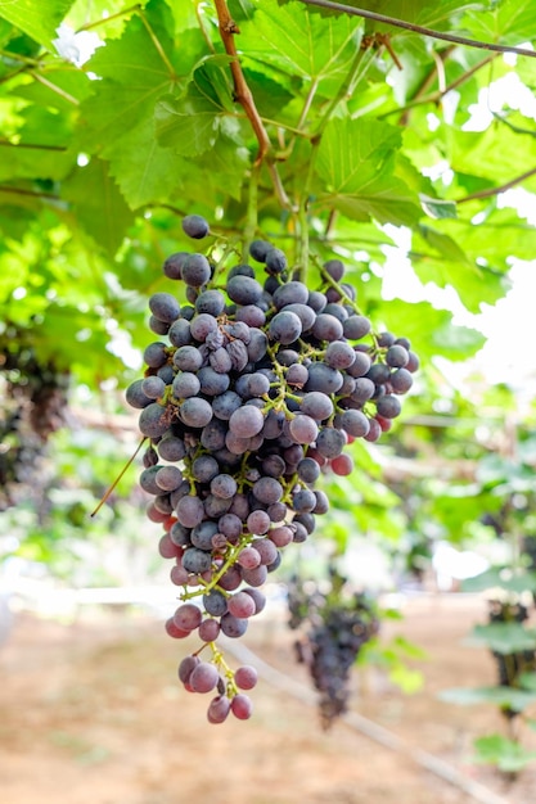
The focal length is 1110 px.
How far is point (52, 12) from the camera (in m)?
0.63
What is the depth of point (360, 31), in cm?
65.0
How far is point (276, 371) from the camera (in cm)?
56.3
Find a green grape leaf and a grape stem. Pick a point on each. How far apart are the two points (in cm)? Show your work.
Green grape leaf: at (364, 174), depth ≈ 67.1 cm
Grape stem: at (118, 477), depth ≈ 55.7 cm
Offset in the image plane ≈ 22.0 cm
Depth offset = 67.1 − 55.7 = 11.4 cm
Distance = √(offset in the image plane² + depth offset²) = √(22.0² + 11.4²) = 24.8 cm
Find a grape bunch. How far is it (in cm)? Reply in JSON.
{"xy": [250, 430], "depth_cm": 53.3}
